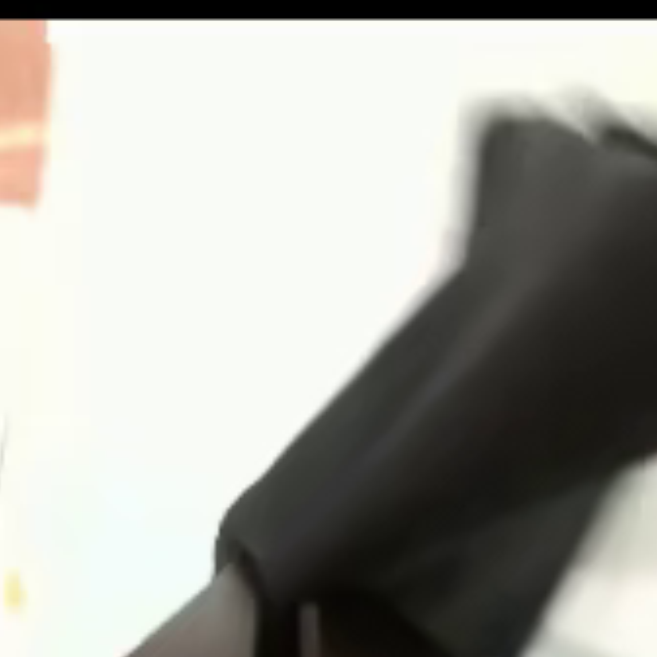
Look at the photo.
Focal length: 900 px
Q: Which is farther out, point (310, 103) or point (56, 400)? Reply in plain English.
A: I think point (56, 400).
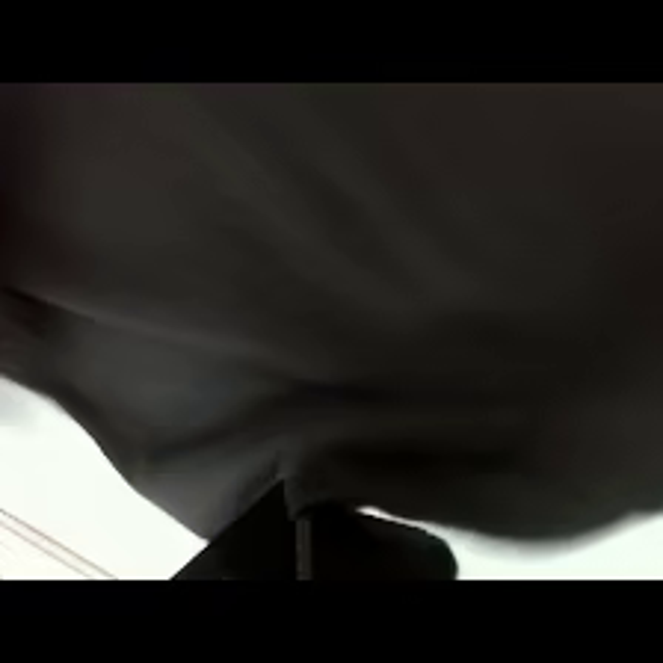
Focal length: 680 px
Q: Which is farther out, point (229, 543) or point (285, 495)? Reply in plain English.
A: I think point (285, 495).
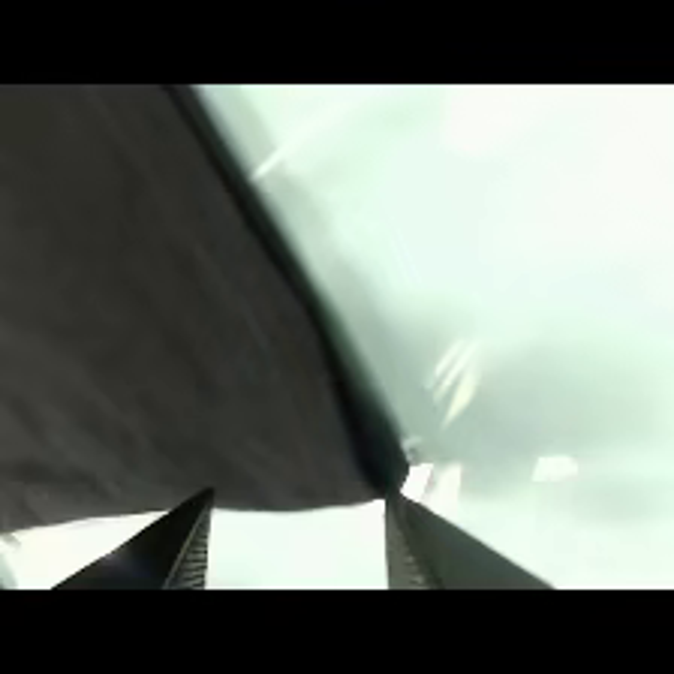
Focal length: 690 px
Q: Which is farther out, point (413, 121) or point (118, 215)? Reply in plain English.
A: I think point (118, 215).
